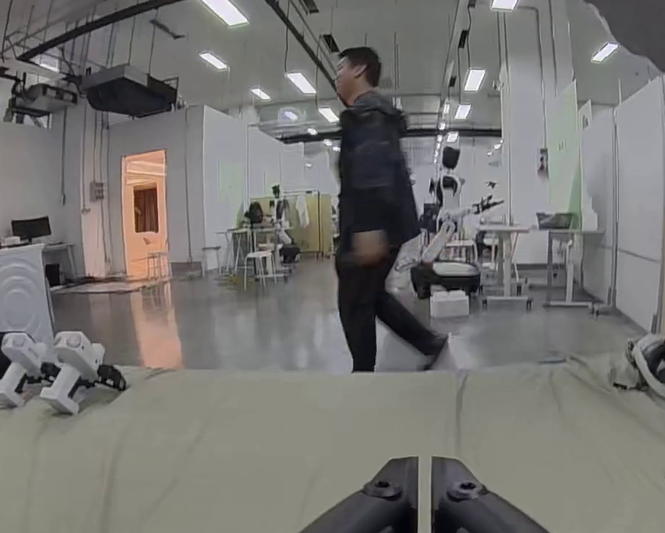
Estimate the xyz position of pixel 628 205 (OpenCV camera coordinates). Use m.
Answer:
(2.224, -0.507, 2.592)

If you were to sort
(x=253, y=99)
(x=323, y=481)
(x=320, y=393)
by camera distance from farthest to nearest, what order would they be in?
(x=253, y=99) > (x=320, y=393) > (x=323, y=481)

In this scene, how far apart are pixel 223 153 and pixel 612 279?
6.55 metres

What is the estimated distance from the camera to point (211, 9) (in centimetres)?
422.0

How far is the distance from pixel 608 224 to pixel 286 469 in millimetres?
3495

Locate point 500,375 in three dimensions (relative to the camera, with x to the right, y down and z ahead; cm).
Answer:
(38.3, 25.5, 88.2)

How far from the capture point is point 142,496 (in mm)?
533

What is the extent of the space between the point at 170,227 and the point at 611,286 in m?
6.75

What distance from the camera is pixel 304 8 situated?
21.466 ft

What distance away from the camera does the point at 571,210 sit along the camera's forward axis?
10.952ft

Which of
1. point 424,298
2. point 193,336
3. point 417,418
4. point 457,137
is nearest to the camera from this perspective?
point 417,418

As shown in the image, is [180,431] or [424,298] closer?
[180,431]

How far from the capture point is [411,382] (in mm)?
912

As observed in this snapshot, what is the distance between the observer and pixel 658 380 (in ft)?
2.13

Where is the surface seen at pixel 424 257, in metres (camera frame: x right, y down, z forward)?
(0.930, -0.101, 4.156)

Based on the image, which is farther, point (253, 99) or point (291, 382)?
point (253, 99)

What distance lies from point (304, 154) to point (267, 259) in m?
2.60

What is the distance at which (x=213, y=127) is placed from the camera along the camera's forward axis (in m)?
7.13

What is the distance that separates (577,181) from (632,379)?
123.65 inches

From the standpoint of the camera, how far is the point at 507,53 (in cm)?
533.4

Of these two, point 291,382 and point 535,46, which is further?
point 535,46

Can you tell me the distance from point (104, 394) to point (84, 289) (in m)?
6.29

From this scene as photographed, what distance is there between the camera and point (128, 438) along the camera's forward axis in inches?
28.07
